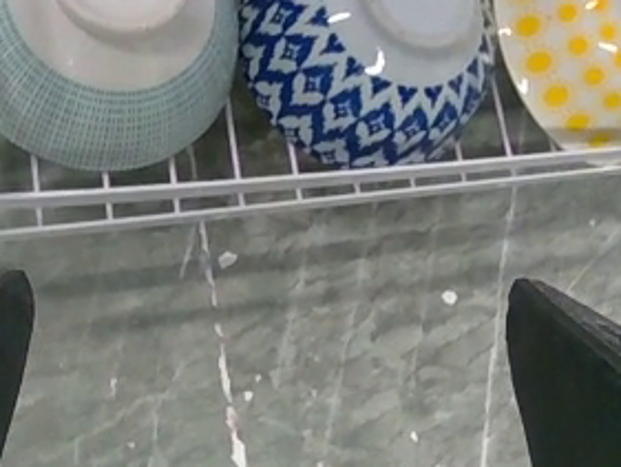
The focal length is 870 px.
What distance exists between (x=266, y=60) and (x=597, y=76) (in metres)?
0.138

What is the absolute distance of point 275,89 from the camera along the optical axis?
0.346 m

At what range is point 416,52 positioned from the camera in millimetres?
330

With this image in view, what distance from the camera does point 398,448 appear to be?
15.79 inches

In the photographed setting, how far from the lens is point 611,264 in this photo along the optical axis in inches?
18.25

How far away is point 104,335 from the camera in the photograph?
0.365m

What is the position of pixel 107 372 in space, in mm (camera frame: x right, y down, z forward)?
(-85, 58, 362)

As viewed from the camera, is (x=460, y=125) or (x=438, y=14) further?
(x=460, y=125)

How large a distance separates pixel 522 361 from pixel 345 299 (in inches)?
10.47

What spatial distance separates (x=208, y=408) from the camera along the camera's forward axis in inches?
14.72

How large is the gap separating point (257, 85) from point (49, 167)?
97 mm

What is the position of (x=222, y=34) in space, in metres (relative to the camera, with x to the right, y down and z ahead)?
(-0.033, -0.075, 0.322)

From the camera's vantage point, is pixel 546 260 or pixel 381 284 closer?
pixel 381 284

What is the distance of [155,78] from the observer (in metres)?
0.302

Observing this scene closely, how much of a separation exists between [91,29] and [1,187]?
4.22 inches

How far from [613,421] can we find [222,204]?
300 mm

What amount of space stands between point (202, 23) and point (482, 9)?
0.119m

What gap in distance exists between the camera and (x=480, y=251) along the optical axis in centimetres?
43.7

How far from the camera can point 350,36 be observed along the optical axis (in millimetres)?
327

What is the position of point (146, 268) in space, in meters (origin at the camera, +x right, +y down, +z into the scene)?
(-0.071, 0.015, 0.376)

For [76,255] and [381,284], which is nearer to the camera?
[76,255]

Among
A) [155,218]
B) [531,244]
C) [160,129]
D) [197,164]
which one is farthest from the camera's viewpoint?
[531,244]

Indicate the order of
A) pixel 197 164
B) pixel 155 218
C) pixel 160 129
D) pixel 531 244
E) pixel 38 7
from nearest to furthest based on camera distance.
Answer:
pixel 38 7
pixel 160 129
pixel 155 218
pixel 197 164
pixel 531 244
